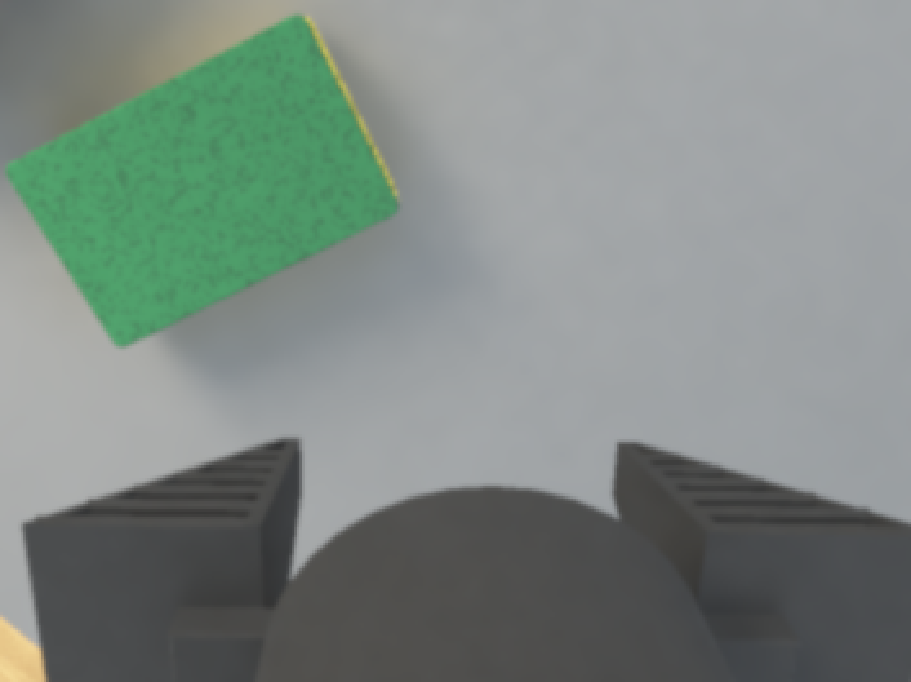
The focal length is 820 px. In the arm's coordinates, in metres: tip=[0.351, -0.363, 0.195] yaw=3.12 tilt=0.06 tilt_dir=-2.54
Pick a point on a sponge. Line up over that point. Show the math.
Sponge: pixel (207, 182)
Where the gripper would land: (414, 268)
Gap right in the picture ≈ -0.068 m
Gap up in the picture ≈ 0.039 m
Picture right, in the arm's axes = (cos(yaw), sin(yaw)) = (cos(3.12), sin(3.12)) = (-1.000, 0.022)
Picture up, in the arm's axes = (-sin(yaw), cos(yaw)) = (-0.022, -1.000)
Move = gap right · picture right + gap up · picture up = -0.068 · (-1.000, 0.022) + 0.039 · (-0.022, -1.000) = (0.067, -0.040) m
Goal = tip + move = (0.351, -0.363) + (0.067, -0.040) = (0.418, -0.403) m
Distance to move = √(0.067² + (-0.040)²) = 0.078 m
Lined up to begin with (within 0.02 m)? 0.078 ≥ 0.02, so no
